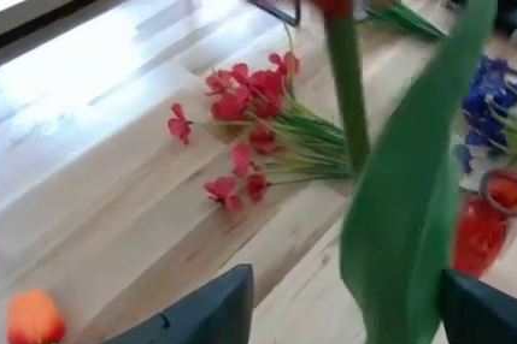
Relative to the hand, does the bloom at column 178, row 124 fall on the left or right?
Should be left.
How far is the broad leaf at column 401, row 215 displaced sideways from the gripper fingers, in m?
Maybe 0.010 m right.
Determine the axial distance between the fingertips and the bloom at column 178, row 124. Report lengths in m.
Roughly 0.271 m.
